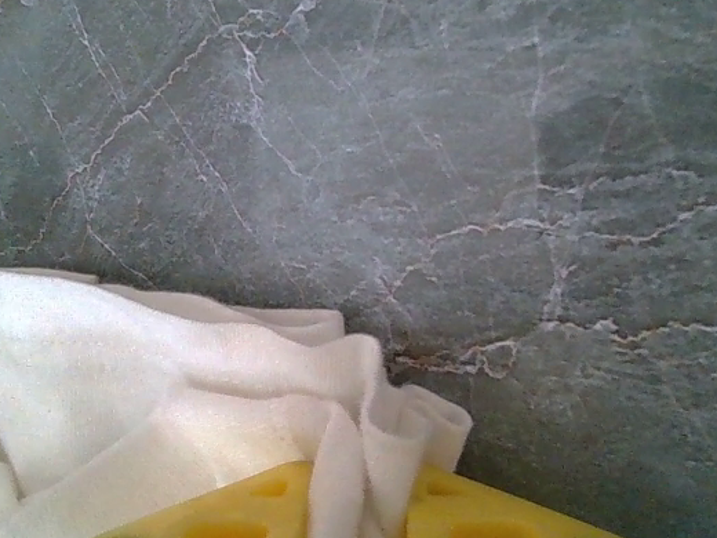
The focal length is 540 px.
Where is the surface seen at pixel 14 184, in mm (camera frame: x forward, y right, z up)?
(125, -81, 20)

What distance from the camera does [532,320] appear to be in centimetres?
8.0

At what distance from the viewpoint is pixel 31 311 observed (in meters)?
0.102

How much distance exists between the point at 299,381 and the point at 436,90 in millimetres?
50

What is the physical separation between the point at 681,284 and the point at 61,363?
0.108m

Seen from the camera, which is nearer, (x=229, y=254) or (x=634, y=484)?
(x=634, y=484)

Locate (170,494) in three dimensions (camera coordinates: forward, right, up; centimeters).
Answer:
(9.6, -3.4, -4.1)

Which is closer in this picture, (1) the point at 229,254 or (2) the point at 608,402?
(2) the point at 608,402

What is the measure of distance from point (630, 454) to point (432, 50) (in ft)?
0.216

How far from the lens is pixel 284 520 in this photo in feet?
0.227

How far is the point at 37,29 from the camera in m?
0.113

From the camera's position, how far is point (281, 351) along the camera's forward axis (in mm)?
87

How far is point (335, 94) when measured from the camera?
0.087 m

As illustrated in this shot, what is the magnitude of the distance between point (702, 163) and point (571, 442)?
4.3 centimetres

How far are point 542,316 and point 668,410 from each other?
0.069ft

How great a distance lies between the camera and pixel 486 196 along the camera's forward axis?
0.262 ft

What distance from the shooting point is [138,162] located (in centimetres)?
10.8

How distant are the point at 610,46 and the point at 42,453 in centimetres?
12.5

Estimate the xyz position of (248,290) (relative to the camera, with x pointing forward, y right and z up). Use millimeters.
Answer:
(102, -21, -4)

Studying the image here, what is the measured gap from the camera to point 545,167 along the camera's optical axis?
7.6 centimetres

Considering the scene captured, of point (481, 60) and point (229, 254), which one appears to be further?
point (229, 254)
